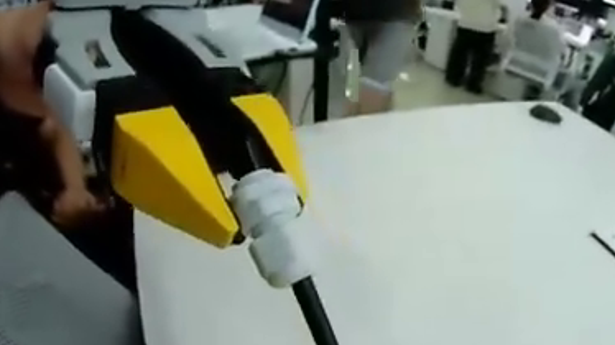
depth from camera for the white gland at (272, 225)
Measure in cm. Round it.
approximately 9 cm

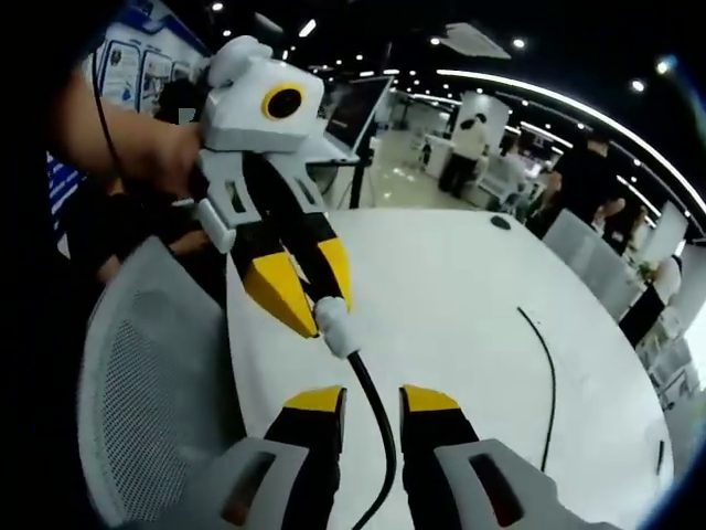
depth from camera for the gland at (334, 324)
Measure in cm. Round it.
approximately 11 cm

